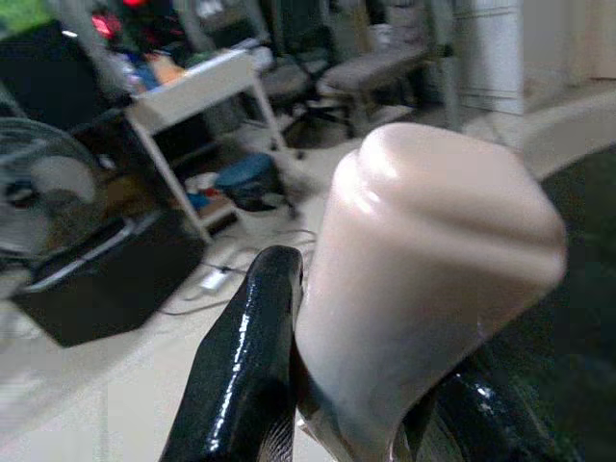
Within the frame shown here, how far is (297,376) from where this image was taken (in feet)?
0.20

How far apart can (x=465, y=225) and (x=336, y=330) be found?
0.03 m

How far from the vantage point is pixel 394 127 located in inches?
2.71

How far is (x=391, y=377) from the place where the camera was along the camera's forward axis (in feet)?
0.20

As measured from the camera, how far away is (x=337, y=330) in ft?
0.20

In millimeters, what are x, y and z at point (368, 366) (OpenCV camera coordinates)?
(9, 21, 60)

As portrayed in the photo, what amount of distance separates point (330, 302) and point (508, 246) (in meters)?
0.03

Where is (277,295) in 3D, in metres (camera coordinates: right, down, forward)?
(-0.005, 0.011, 0.067)

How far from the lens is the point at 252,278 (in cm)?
7.7

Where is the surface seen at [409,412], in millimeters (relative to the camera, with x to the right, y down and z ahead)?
(17, 31, 66)

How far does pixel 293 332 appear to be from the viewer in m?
0.07

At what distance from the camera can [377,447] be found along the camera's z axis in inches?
2.81

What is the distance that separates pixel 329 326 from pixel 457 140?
0.04 metres

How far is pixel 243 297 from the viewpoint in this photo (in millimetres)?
70

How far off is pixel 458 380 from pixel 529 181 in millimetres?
38

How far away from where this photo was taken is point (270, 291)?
0.07 metres
